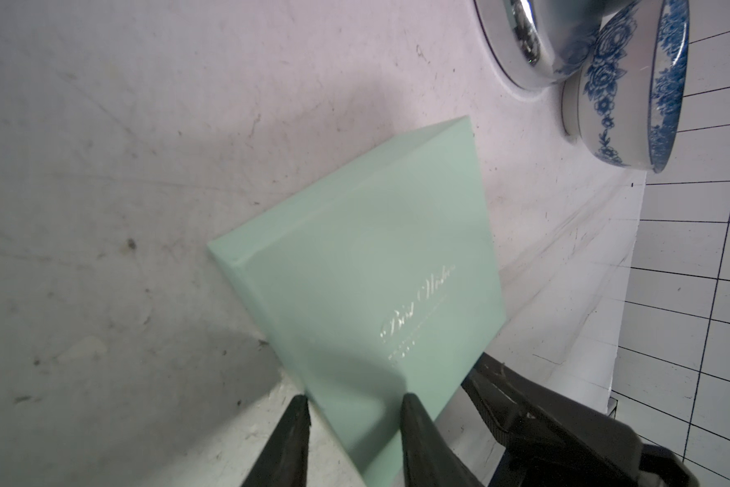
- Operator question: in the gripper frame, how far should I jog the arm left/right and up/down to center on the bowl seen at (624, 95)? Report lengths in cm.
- Right by 18.3 centimetres, up by 8.9 centimetres
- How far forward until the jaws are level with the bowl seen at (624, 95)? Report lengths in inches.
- Approx. 5.4 inches
